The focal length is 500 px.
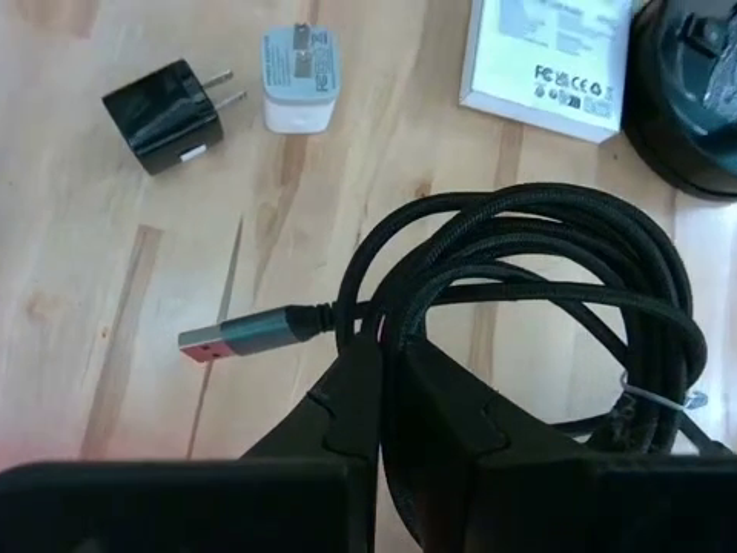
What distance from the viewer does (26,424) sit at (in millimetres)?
204

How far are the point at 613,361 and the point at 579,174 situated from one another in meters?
0.100

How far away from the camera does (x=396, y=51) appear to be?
25.8cm

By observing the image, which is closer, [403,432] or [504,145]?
[403,432]

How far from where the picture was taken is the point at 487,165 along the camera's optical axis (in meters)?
0.261

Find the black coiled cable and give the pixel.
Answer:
(521,314)

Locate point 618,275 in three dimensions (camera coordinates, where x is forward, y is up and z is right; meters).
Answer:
(0.122, 0.000, 0.060)

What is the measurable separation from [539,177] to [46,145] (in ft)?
0.786

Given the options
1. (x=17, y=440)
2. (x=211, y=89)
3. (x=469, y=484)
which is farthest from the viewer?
(x=211, y=89)

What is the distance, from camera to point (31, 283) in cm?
21.0

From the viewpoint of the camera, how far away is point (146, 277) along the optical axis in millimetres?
220

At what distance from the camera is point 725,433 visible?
27.0 centimetres

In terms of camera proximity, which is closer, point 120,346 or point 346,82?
point 120,346

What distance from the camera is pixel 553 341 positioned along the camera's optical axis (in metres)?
0.257

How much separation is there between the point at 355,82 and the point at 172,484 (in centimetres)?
24.5

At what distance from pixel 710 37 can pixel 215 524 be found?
327mm

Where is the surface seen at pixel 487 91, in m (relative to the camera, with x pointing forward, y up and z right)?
(0.245, 0.090, 0.058)

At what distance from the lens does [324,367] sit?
232mm
